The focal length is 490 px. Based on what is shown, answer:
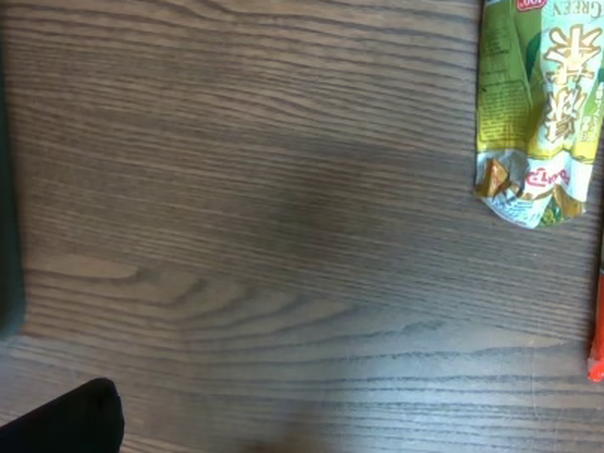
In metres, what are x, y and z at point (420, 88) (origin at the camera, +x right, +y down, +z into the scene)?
(0.060, -0.070, 0.242)

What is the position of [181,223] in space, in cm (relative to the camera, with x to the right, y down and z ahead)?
(-6.9, -0.2, 29.6)

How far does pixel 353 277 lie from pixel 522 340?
10.1 cm

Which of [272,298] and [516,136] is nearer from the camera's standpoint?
[516,136]

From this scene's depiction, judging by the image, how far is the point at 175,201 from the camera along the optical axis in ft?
0.964

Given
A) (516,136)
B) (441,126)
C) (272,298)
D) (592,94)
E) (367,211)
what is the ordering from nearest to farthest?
(592,94) → (516,136) → (441,126) → (367,211) → (272,298)

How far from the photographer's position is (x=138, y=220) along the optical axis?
0.303m

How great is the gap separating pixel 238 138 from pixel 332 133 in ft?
0.174

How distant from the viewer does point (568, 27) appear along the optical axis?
17.4 centimetres

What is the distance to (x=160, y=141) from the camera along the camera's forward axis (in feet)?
0.945

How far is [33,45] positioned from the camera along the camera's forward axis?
0.972ft

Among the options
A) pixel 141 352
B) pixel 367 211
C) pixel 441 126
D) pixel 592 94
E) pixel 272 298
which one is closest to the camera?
pixel 592 94

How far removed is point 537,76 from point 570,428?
0.201 metres

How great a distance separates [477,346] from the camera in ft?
0.864

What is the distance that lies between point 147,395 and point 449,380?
0.196 meters

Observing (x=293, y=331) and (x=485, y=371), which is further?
(x=293, y=331)

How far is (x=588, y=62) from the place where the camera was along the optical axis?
17.5 centimetres

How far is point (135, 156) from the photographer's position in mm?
295

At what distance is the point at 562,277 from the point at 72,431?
23.6cm

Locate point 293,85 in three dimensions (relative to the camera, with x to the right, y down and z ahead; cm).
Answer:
(-0.4, -7.4, 26.0)

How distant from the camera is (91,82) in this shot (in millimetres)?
292

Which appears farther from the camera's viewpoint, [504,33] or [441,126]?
[441,126]

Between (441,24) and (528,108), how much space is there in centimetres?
6.6
